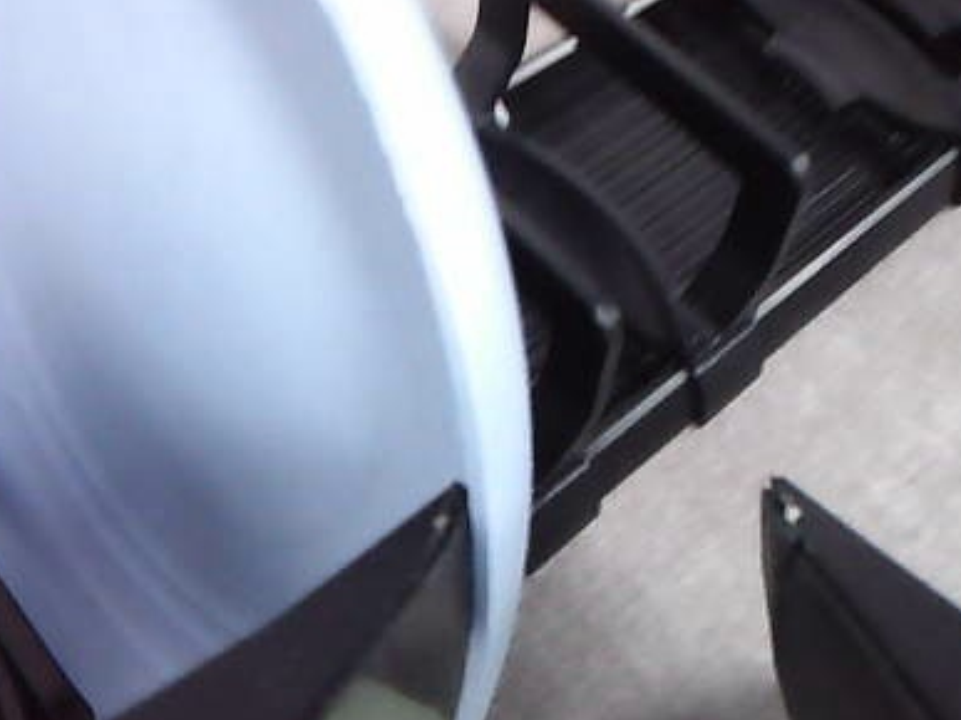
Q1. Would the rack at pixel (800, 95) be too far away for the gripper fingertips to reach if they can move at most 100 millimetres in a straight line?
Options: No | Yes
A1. Yes

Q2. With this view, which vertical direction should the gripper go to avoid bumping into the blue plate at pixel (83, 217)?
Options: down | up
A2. down

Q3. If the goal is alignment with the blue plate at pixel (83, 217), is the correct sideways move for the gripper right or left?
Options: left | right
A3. left

